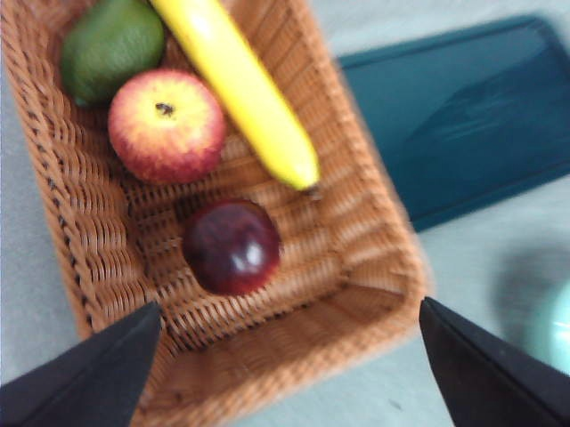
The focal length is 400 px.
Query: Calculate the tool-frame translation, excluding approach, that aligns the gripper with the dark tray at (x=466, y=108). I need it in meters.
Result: right by 0.156, then up by 0.032
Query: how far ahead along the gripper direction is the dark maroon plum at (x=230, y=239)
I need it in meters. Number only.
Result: 0.104
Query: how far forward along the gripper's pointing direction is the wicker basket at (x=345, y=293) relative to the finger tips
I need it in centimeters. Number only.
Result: 14.1
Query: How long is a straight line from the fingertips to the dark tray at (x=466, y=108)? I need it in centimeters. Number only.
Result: 31.5
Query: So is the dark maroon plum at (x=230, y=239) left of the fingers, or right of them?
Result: left
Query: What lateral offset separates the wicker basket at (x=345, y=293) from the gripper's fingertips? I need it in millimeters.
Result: right by 36
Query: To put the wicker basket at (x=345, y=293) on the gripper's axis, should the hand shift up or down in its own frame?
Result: down
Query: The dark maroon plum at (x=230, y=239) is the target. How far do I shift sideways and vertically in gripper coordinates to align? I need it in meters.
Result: left by 0.036, then down by 0.023
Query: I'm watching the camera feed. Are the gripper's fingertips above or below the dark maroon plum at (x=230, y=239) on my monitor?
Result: below
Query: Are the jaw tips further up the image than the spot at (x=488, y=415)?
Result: yes
